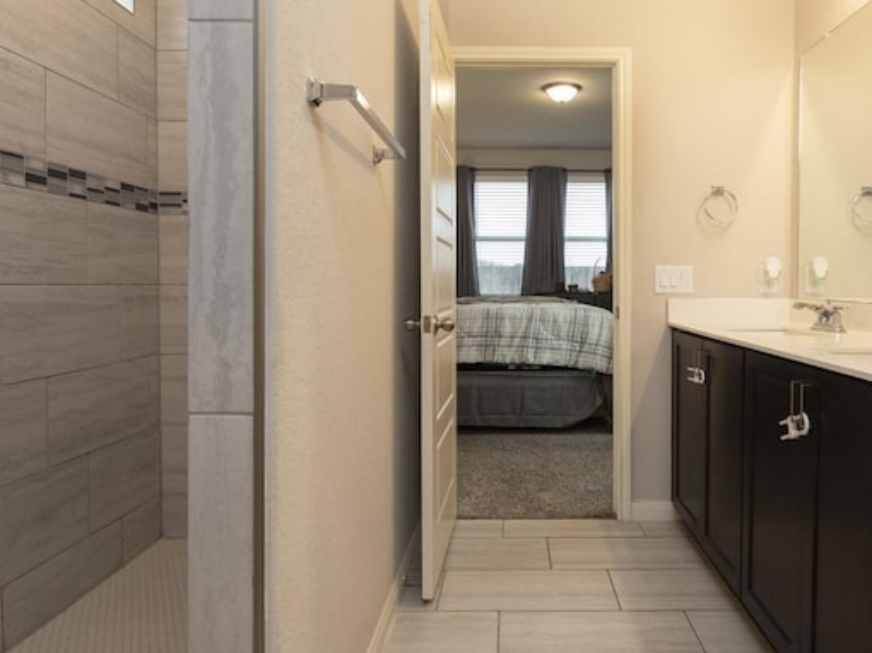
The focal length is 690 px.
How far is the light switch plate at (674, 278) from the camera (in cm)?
296.3
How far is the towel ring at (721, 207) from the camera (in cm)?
295.1
